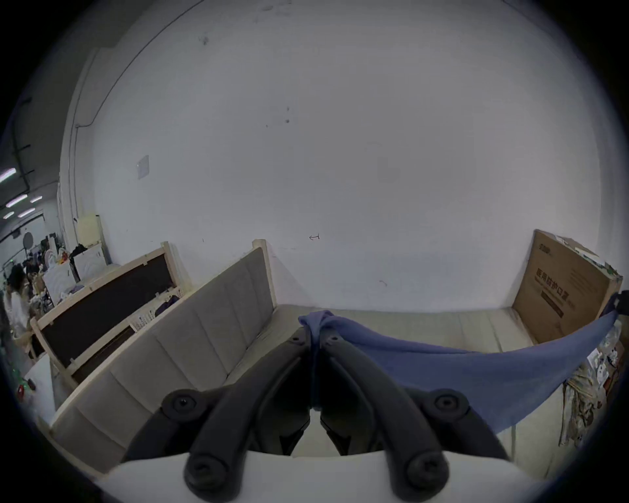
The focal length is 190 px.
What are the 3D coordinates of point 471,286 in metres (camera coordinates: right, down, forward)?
(0.815, 0.177, 0.734)

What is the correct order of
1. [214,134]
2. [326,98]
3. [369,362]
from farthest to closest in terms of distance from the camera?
[214,134], [326,98], [369,362]

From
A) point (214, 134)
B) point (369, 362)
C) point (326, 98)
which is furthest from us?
point (214, 134)

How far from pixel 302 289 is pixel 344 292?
22.1cm

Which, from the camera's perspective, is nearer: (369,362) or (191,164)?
(369,362)

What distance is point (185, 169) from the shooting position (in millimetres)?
879

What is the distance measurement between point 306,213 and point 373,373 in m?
0.792

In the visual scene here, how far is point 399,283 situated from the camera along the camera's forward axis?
829 millimetres

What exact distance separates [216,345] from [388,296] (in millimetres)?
789

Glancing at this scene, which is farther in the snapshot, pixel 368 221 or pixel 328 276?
pixel 328 276

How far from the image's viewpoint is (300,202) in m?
0.806

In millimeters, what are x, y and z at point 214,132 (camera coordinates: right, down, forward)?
(-535, -639, 763)

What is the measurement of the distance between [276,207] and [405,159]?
1.970 ft

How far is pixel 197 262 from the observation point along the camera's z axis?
3.613ft

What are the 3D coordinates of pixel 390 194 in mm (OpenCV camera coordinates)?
(309, -240, 702)

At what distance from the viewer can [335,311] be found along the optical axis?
3.061 ft

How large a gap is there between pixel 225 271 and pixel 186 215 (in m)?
0.680

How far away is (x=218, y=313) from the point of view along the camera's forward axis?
56.9 centimetres

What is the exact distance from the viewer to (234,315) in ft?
2.126

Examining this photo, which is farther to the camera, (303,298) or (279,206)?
(303,298)

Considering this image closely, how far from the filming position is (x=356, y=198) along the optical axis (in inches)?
29.29

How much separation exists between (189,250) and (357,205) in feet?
3.594

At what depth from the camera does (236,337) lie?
25.50 inches
